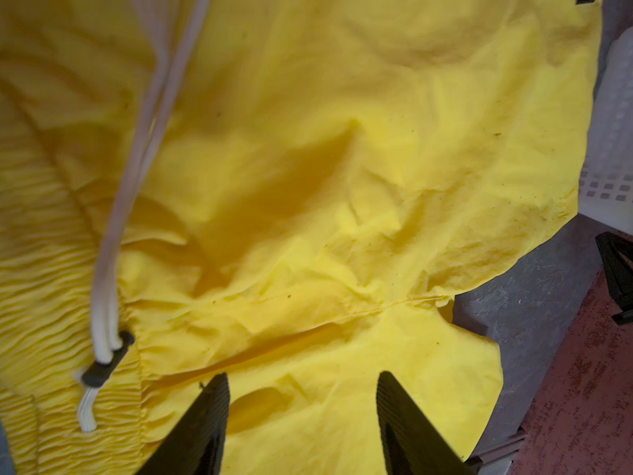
Taking depth into account, the pale drawstring at pixel (131, 172) and pixel (476, 396) are 37 cm apart.
In camera coordinates, pixel (77, 22) has a depth of 10 cm.
The depth of pixel (476, 396) is 30 cm.
In camera coordinates, the pale drawstring at pixel (131, 172) has a depth of 12 cm.
The distance between the lens and pixel (396, 181) is 21 cm.
The camera depth at pixel (365, 369) is 26 cm.
The depth of pixel (537, 149) is 28 cm.
The segment joining pixel (396, 181) and pixel (359, 317) has a length of 11 cm.
